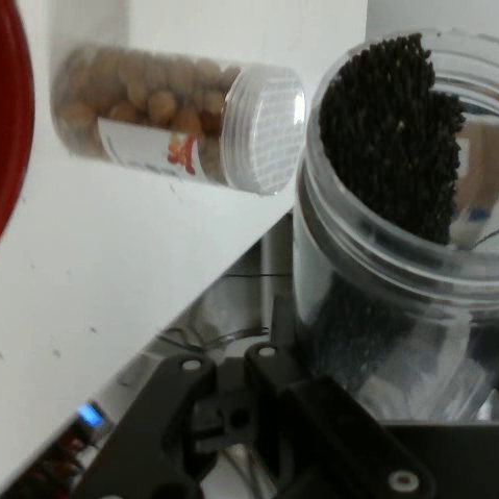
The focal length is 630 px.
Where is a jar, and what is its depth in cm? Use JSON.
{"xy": [198, 119], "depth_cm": 30.2}
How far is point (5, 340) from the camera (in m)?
0.341
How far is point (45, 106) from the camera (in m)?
0.333
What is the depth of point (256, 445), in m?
0.138
